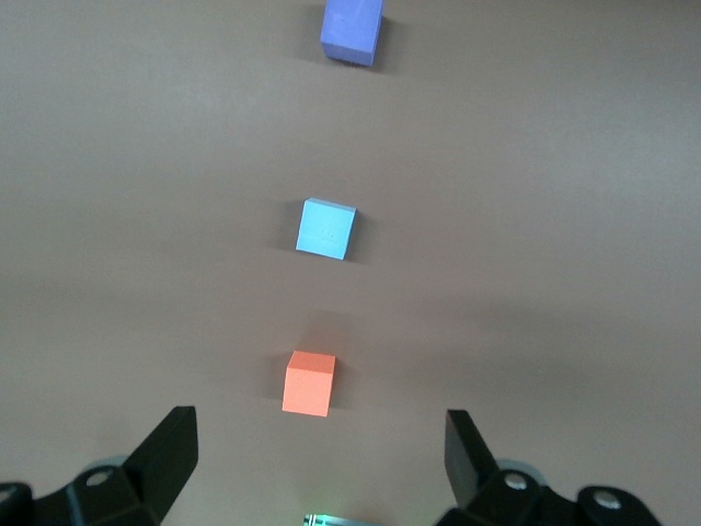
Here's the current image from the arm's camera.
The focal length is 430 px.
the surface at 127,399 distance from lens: 63cm
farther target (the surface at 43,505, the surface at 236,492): the surface at 236,492
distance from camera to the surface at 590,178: 55cm
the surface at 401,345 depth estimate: 60cm
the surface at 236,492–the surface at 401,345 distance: 36cm
